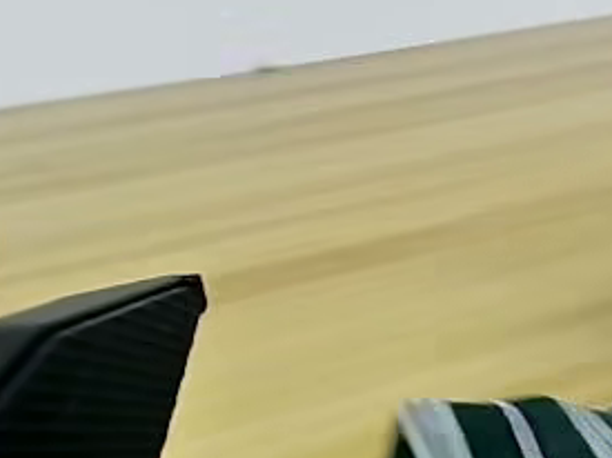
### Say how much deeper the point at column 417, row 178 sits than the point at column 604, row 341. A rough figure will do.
186 millimeters

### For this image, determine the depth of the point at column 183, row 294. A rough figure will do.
97 millimeters

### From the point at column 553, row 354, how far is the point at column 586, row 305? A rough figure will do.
40 millimeters

